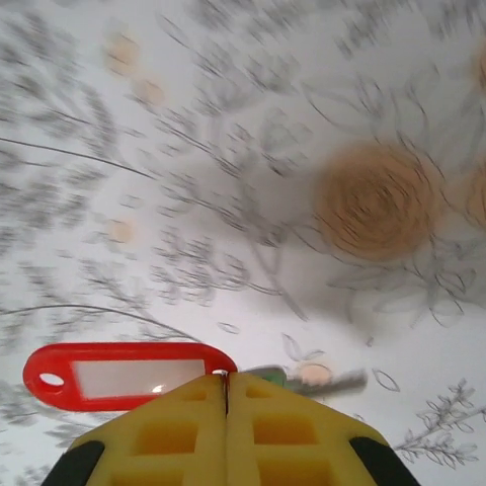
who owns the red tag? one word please unknown
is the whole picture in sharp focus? no, it's rather soft and parts of it are blurry.
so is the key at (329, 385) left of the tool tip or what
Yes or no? no
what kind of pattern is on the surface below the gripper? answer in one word floral
